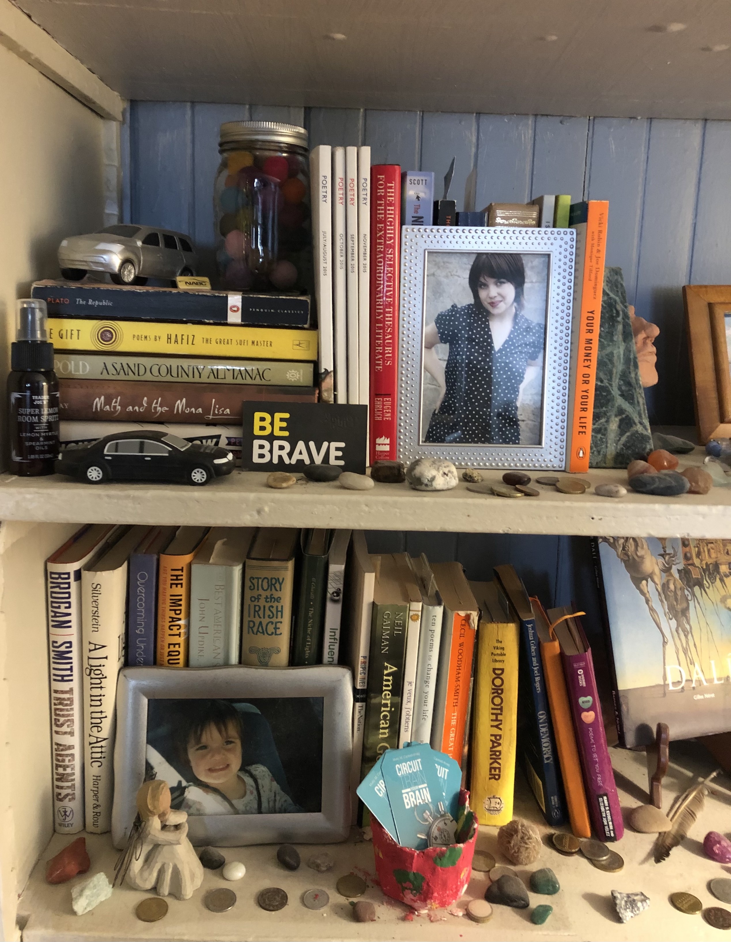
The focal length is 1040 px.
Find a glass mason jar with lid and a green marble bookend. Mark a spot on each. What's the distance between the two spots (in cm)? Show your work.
Glass mason jar with lid: at (264, 207), depth ≈ 78.8 cm
Green marble bookend: at (617, 385), depth ≈ 80.9 cm
Gap across the image ≈ 30.3 cm
Depth gap = 80.9 - 78.8 = 2.1 cm
Distance = √(gap across the image² + depth gap²) = √(30.3² + 2.1²) = 30.4 cm
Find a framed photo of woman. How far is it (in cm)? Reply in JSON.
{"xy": [485, 345], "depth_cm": 77.8}
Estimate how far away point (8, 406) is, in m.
0.71
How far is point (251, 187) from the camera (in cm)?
78.6
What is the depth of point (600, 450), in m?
0.80
